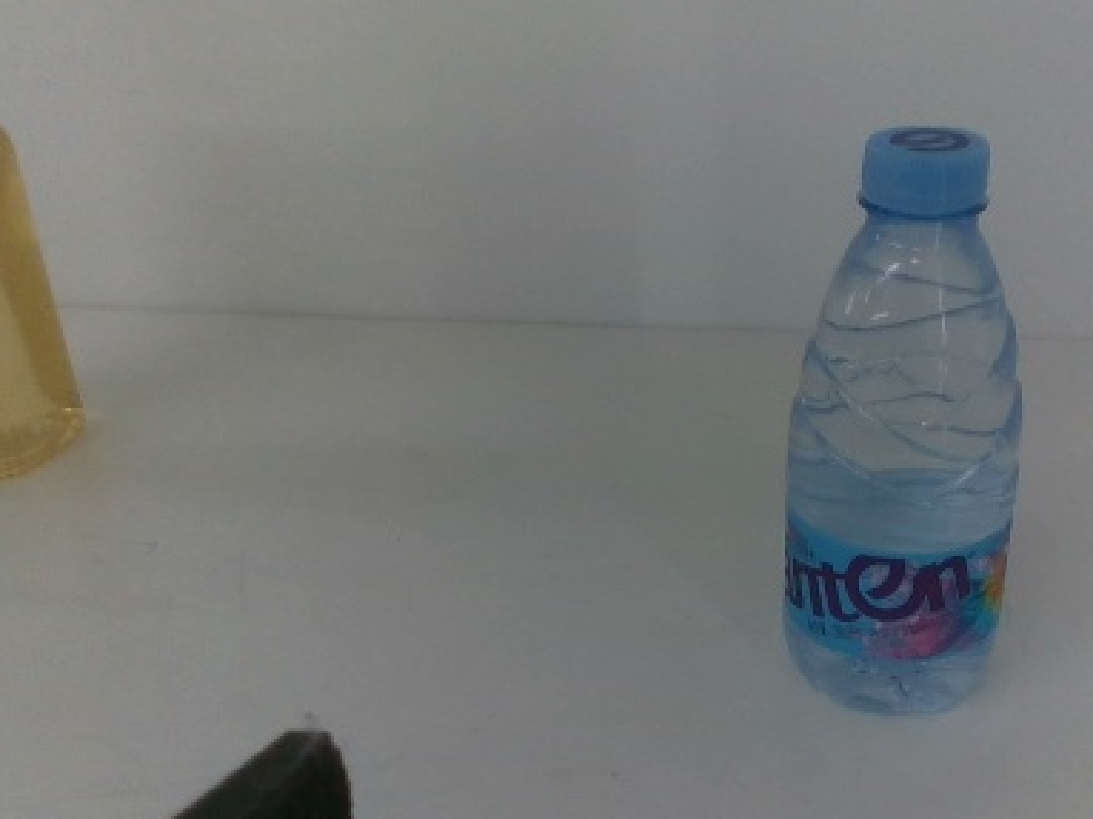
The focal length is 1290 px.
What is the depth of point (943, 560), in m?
0.353
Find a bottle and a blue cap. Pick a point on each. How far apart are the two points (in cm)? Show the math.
Bottle: pixel (903, 432), depth ≈ 33.9 cm
Blue cap: pixel (923, 161), depth ≈ 31.1 cm
Gap in the image plane ≈ 6.4 cm
Depth gap = 33.9 − 31.1 = 2.8 cm
Straight-line distance = √(gap in the image plane² + depth gap²) = √(6.4² + 2.8²) = 7.0 cm
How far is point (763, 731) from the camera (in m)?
0.376
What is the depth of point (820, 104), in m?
0.573
